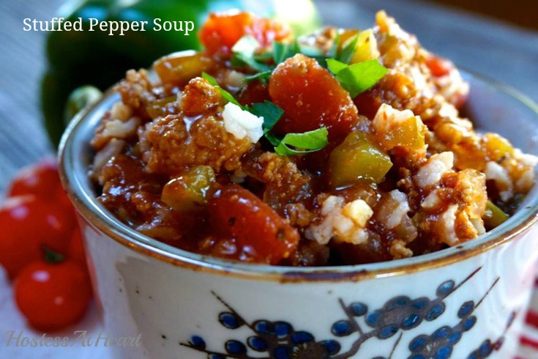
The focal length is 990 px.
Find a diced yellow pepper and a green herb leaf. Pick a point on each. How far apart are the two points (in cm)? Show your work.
Diced yellow pepper: pixel (357, 162), depth ≈ 21.5 cm
Green herb leaf: pixel (357, 75), depth ≈ 23.4 cm
Gap across the image ≈ 2.1 cm
Depth gap = 23.4 − 21.5 = 1.9 cm
Total distance = √(gap across the image² + depth gap²) = √(2.1² + 1.9²) = 2.8 cm
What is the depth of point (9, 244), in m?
0.319
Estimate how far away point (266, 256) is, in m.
0.203
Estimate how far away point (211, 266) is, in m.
0.198
